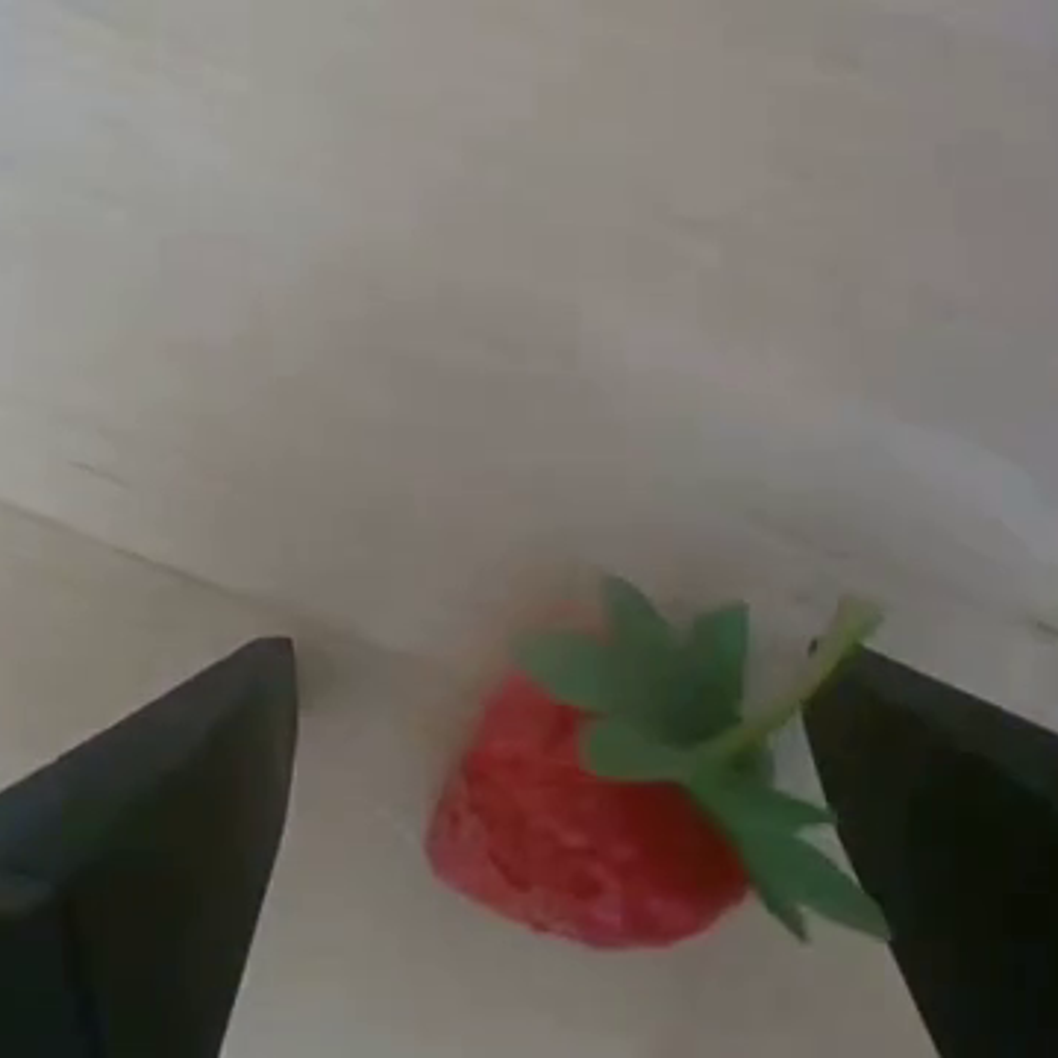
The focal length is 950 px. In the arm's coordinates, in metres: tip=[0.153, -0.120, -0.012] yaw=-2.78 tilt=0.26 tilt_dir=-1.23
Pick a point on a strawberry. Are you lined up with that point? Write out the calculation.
Strawberry: at (580, 827)
Where the gripper would land: (584, 694)
Gap right in the image ≈ -0.001 m
Gap up in the image ≈ -0.012 m
Image right, in the arm's axes = (cos(yaw), sin(yaw)) = (cos(-2.78), sin(-2.78)) = (-0.935, -0.354)
Image up, in the arm's axes = (-sin(yaw), cos(yaw)) = (0.354, -0.935)
Move = gap right × image right + gap up × image up = -0.001 × (-0.935, -0.354) + (-0.012) × (0.354, -0.935) = (-0.003, 0.012) m
Goal = tip + move = (0.153, -0.120) + (-0.003, 0.012) = (0.150, -0.108) m
Distance to move = √((-0.003)² + 0.012²) = 0.012 m
Lined up (within 0.02 m)? 0.012 < 0.02, so yes
